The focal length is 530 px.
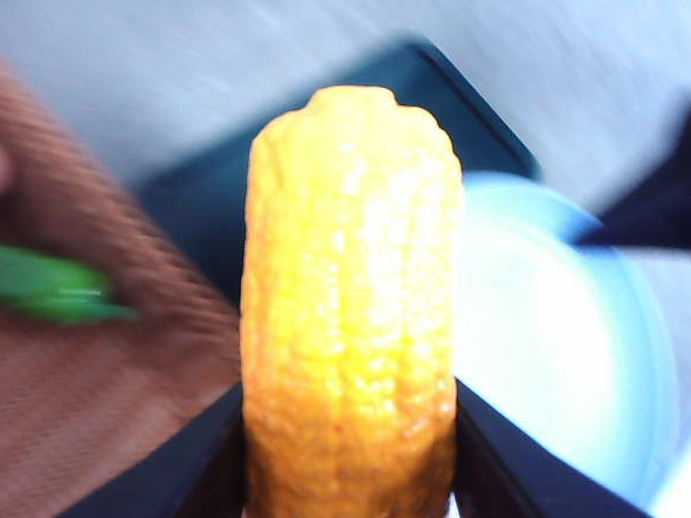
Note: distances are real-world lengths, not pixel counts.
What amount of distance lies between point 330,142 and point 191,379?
0.217m

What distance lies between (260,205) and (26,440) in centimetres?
24.3

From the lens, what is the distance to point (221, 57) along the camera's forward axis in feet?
1.284

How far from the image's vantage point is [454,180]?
9.4 centimetres

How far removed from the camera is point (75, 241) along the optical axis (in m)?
0.285

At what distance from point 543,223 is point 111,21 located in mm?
322

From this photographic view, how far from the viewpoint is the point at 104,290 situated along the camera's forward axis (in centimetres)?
27.3

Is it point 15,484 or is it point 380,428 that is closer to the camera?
point 380,428

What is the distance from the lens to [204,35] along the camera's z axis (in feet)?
1.296

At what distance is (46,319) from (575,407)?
28.2cm

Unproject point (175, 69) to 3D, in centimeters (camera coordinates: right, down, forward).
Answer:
(-11.9, -13.3, 37.7)

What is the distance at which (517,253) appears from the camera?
272 millimetres

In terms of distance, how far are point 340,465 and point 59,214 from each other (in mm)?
261

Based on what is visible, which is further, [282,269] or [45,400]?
[45,400]

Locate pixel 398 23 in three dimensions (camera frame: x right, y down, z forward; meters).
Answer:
(0.045, -0.199, 0.452)

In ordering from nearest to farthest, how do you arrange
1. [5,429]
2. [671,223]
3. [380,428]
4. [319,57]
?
[380,428], [671,223], [5,429], [319,57]

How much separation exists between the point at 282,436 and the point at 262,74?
355 millimetres

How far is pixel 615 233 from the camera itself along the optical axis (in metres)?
0.251

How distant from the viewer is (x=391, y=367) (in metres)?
0.085

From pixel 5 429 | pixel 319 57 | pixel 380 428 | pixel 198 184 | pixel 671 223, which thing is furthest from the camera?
pixel 319 57

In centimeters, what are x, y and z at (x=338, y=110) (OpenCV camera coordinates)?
(-0.1, -2.6, 9.2)

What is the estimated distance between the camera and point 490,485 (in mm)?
87
